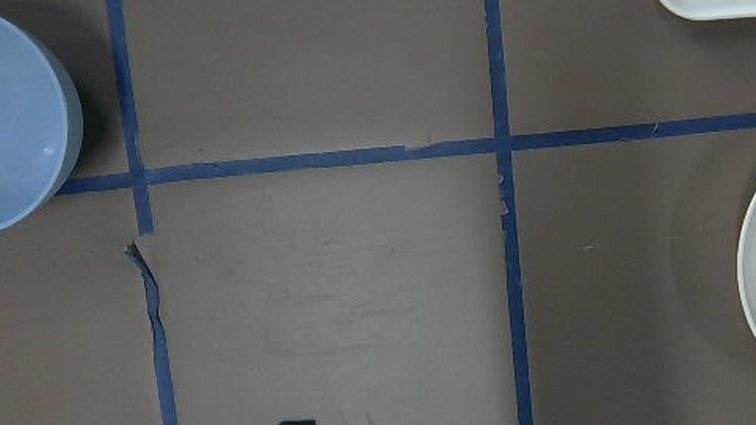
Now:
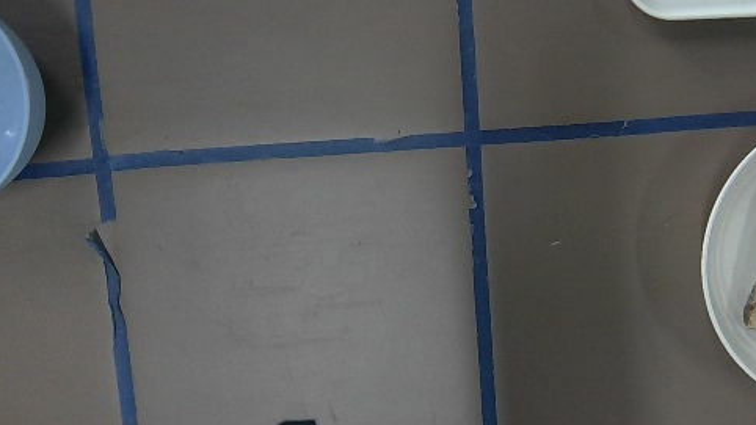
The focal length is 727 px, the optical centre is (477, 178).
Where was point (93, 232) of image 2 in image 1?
[131, 245]
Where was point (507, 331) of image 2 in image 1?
[541, 336]
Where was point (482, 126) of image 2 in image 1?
[512, 131]
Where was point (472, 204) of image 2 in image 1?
[504, 210]
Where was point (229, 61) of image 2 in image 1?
[261, 74]
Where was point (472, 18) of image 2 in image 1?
[501, 24]
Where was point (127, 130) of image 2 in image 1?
[163, 144]
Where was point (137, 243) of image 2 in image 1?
[174, 255]
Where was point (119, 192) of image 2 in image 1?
[156, 205]
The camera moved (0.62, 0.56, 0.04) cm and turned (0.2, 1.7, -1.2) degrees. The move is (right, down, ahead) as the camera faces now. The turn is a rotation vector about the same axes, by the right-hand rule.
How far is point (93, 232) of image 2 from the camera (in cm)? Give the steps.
Match in image 1: (131, 245)
Lens distortion: small
Corrected for the turn = (131, 245) rotated by (-0.2, -1.7, 1.2) degrees = (103, 241)
Shift in x = 103 - 93 = 10 px
Pixels from centre = 103 - 477 = -374 px
Depth = (focal length * move right - pixels from centre * move ahead) / shift = (727 * 0.62 - (-374) * 0.04) / 10 = (450.74 - (-14.96)) / 10 = 465.7 / 10 = 46.6 cm
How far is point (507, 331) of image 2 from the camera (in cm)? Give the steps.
Match in image 1: (541, 336)
Lens distortion: small
Corrected for the turn = (541, 336) rotated by (-0.2, -1.7, 1.2) degrees = (516, 339)
Shift in x = 516 - 507 = 9 px, too small to triangulate
Depth: about 49.2 cm
